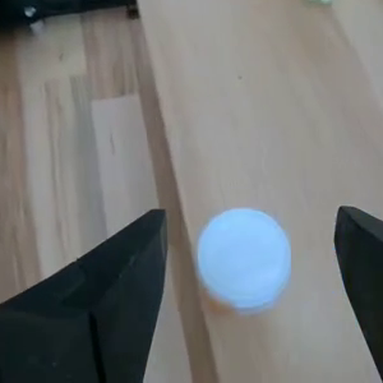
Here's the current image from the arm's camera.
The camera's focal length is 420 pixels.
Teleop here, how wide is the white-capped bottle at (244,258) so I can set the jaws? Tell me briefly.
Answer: The white-capped bottle at (244,258) measures 0.026 metres across.
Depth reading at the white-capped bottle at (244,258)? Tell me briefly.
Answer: The camera sees the white-capped bottle at (244,258) at a depth of 0.114 metres.
